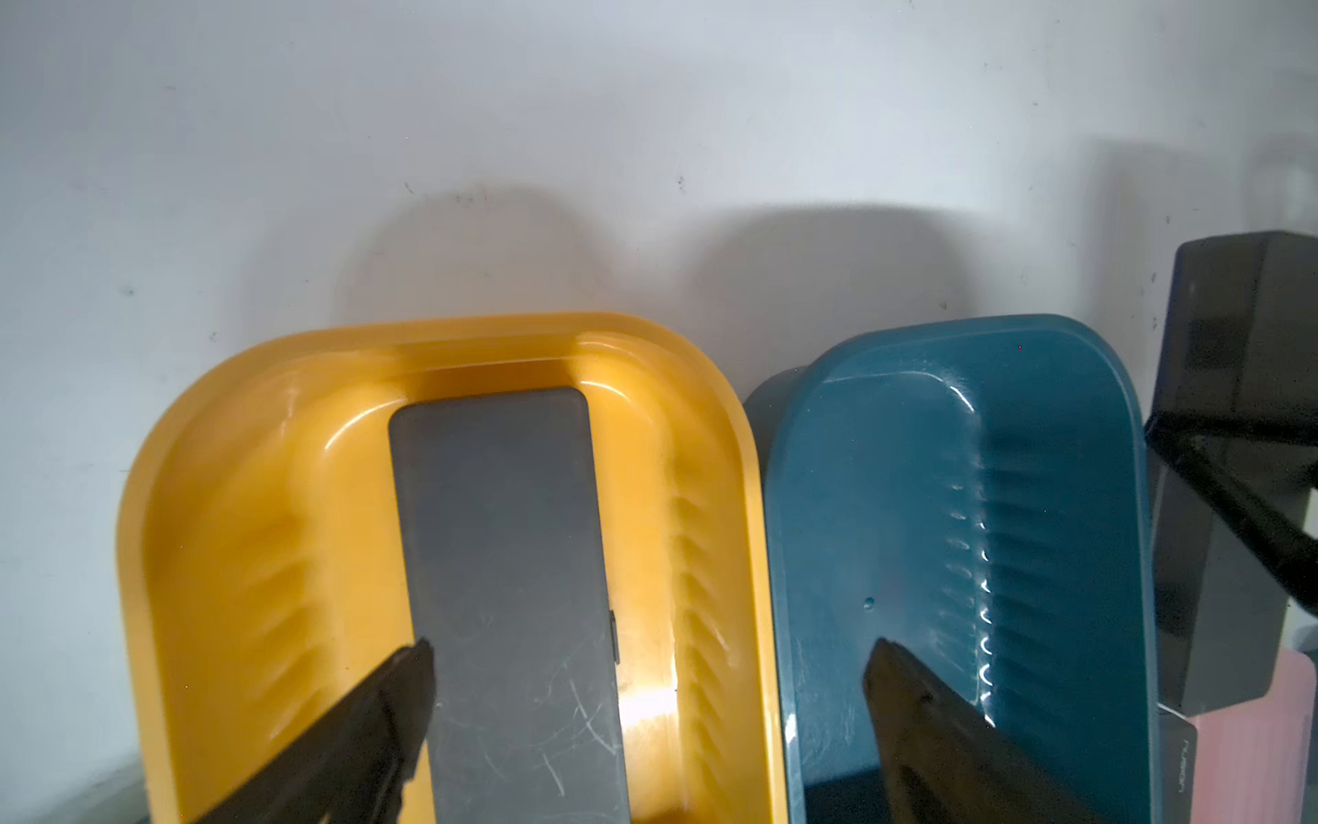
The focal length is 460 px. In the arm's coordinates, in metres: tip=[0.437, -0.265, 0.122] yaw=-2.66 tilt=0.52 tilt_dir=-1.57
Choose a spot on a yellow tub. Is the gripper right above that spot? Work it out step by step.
Yellow tub: pixel (263, 581)
Where the gripper would land: (600, 554)
Error right in the picture: about -0.108 m
Error up in the picture: about -0.004 m
Picture right, in the arm's axes = (cos(yaw), sin(yaw)) = (cos(-2.66), sin(-2.66)) = (-0.886, -0.463)
Picture up, in the arm's axes = (-sin(yaw), cos(yaw)) = (0.463, -0.886)
Move = error right * picture right + error up * picture up = -0.108 * (-0.886, -0.463) + (-0.004) * (0.463, -0.886) = (0.094, 0.054) m
Goal = tip + move = (0.437, -0.265) + (0.094, 0.054) = (0.531, -0.211) m
Distance to move = sqrt(0.094^2 + 0.054^2) = 0.108 m
Lined up (within 0.02 m)? 0.108 >= 0.02, so no
